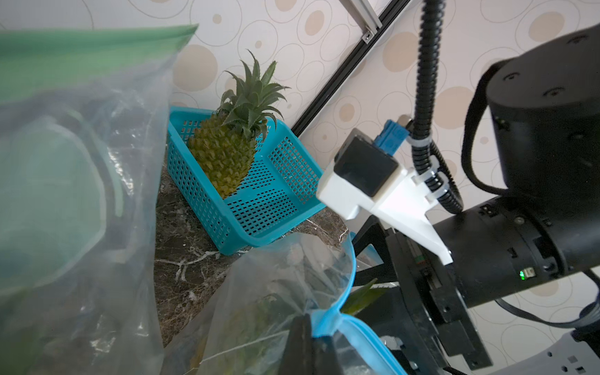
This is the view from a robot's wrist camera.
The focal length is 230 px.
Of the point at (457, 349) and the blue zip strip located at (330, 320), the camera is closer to the blue zip strip located at (330, 320).
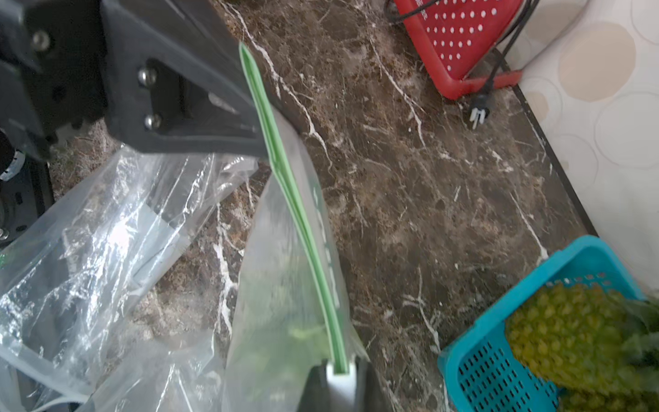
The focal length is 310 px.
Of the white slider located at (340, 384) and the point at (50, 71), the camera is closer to the white slider located at (340, 384).
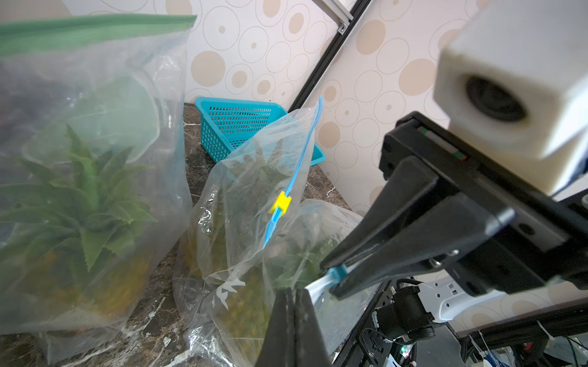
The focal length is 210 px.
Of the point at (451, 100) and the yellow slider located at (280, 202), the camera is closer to the point at (451, 100).
